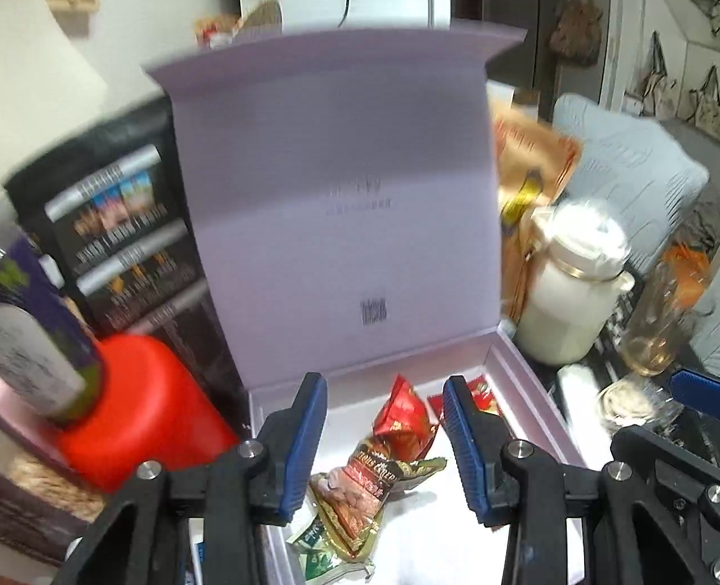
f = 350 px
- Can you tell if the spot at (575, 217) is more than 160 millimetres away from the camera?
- yes
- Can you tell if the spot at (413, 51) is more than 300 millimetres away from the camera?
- no
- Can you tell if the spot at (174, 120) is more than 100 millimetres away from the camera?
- yes
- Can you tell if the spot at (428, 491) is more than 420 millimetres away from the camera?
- no
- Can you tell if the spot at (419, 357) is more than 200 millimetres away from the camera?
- yes
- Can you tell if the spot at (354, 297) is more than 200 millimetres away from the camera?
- yes
